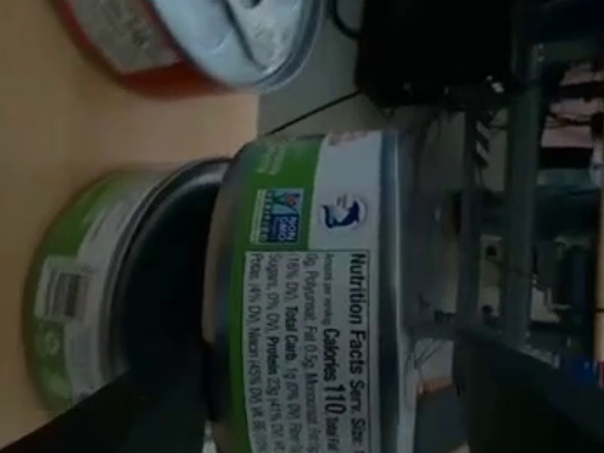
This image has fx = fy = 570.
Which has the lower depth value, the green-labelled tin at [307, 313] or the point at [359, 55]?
the green-labelled tin at [307, 313]

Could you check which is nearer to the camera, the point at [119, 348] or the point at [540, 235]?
the point at [119, 348]

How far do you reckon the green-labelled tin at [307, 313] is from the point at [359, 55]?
approximately 2.08 meters

